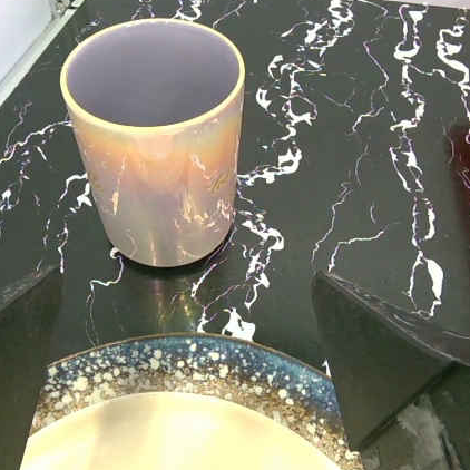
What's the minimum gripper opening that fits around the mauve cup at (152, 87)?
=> 7.7 cm.
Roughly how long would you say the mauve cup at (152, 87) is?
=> 13.6 cm.
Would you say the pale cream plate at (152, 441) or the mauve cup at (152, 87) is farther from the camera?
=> The mauve cup.
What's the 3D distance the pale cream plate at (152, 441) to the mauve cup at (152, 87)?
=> 18.6 cm.
